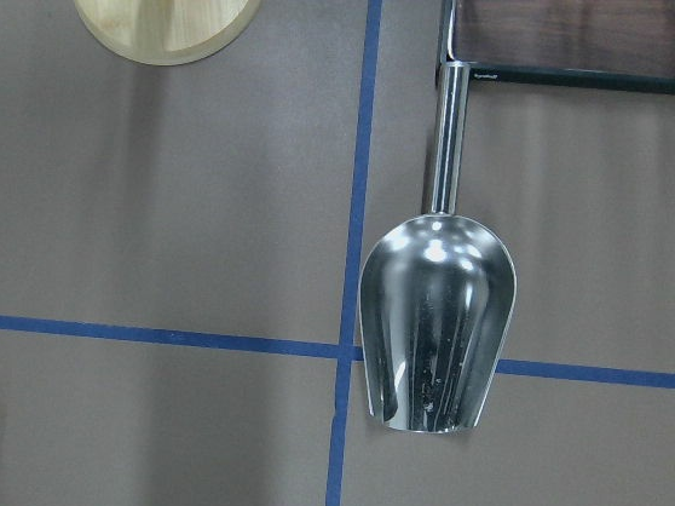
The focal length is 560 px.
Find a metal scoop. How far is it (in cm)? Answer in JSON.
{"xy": [439, 279], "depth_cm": 35.1}
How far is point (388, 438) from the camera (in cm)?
38.8
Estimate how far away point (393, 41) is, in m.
0.41
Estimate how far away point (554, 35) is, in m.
0.39
